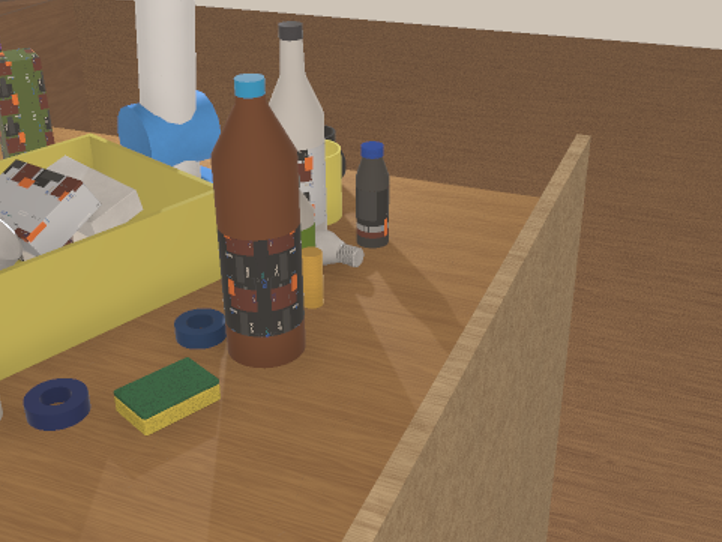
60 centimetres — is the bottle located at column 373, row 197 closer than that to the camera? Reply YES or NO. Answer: NO
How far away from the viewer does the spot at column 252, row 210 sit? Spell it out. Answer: ninety-three centimetres
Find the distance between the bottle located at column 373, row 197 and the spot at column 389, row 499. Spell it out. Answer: sixty-one centimetres
